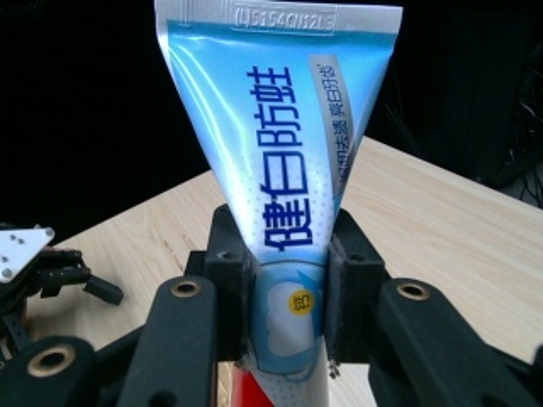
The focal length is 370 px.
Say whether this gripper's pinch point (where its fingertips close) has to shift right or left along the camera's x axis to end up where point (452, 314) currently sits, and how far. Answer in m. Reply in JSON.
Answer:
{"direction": "right", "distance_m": 0.030}

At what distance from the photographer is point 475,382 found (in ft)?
0.162

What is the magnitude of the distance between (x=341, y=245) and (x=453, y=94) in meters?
1.342

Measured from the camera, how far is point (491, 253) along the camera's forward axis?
0.365 meters

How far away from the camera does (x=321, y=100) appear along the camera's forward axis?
0.084 metres

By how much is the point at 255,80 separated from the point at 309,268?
0.043 meters

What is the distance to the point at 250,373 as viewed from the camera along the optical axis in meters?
0.083

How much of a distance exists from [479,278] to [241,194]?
335 millimetres

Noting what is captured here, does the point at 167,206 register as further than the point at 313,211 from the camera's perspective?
Yes

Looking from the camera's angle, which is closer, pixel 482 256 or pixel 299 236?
pixel 299 236

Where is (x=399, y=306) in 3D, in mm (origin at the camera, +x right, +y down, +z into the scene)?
(22, 17, 65)

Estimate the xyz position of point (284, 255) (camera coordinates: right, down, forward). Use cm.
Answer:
(0.3, 1.1, 7.9)

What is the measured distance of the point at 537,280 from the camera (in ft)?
1.099

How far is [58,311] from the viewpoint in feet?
1.301

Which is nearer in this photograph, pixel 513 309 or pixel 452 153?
pixel 513 309

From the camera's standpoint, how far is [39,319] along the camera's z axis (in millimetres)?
392

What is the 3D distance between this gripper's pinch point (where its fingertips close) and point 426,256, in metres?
0.306

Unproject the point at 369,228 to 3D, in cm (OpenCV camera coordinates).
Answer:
(10.7, 2.7, 41.8)

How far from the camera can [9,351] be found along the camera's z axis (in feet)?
0.978

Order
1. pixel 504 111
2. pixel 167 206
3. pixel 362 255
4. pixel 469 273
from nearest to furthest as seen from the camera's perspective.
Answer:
pixel 362 255
pixel 469 273
pixel 167 206
pixel 504 111

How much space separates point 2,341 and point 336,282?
13.53 inches

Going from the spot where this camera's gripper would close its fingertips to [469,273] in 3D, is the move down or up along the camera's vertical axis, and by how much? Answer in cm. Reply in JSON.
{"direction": "down", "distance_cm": 5.8}

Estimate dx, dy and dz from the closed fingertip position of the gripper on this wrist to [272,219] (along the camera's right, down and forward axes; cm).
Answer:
(0.0, -0.3, -3.3)

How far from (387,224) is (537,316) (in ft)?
0.499

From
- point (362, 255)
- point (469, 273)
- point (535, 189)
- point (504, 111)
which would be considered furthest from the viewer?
point (535, 189)

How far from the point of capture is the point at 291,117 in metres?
0.082
